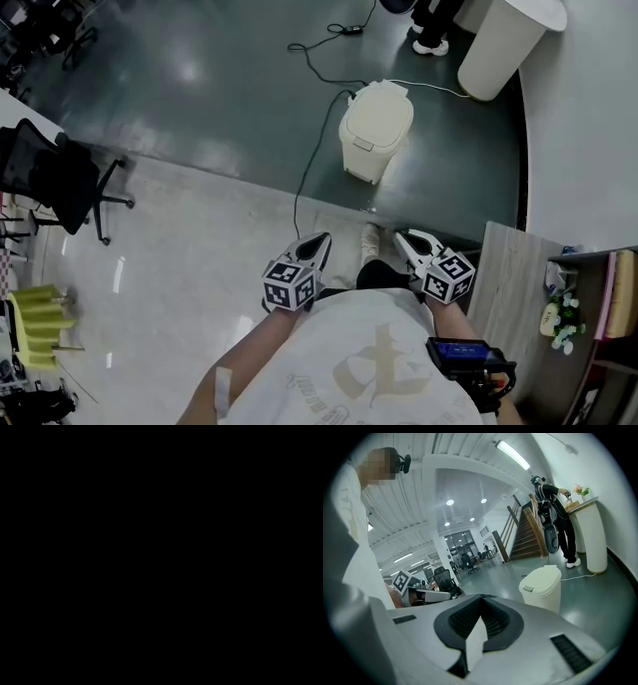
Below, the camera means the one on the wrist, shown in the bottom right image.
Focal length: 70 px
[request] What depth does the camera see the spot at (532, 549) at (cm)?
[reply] 211.5 cm.
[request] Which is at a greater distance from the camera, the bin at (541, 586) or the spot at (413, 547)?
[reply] The spot at (413, 547).
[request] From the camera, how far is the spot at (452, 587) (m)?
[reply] 2.062 m.
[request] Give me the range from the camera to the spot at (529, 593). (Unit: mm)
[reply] 351 mm.
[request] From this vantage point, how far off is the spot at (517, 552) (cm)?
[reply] 271.0 cm.
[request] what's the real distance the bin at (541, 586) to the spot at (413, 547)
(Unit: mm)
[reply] 5087 mm.
